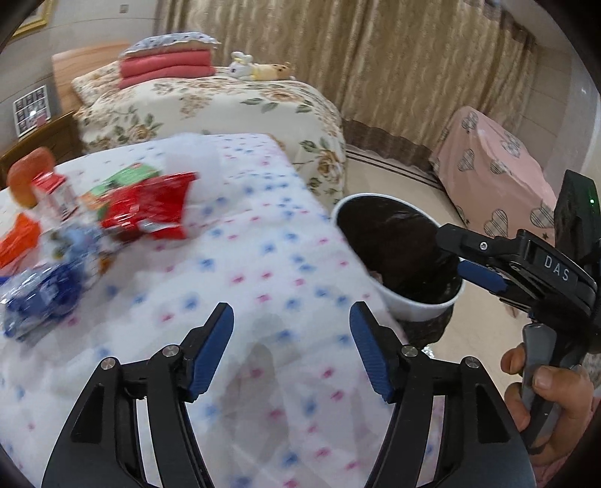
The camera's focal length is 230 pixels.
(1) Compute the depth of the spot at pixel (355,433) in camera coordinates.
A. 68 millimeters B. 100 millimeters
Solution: B
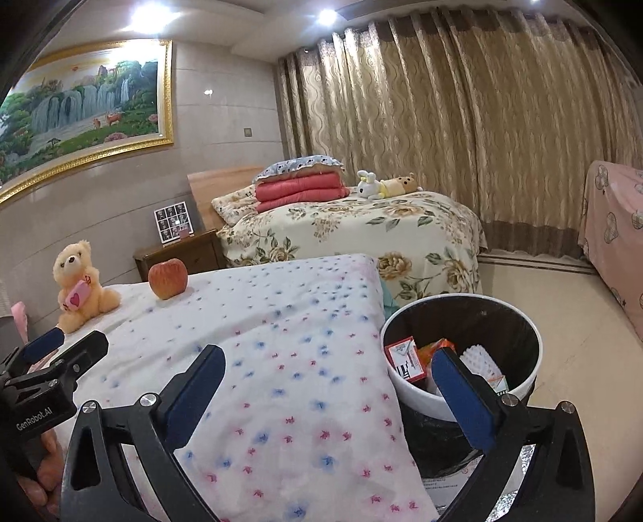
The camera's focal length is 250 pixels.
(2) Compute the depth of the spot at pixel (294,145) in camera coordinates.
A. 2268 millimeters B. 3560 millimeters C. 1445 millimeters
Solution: A
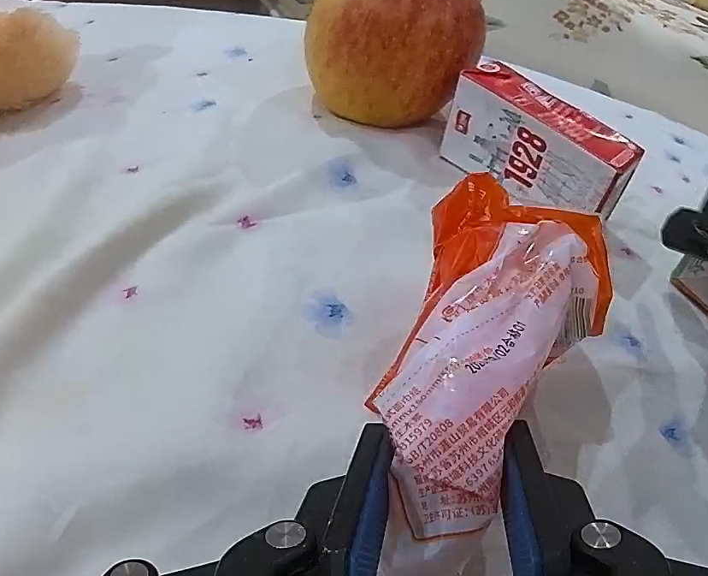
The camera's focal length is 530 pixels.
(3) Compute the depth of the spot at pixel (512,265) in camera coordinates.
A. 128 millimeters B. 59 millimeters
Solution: A
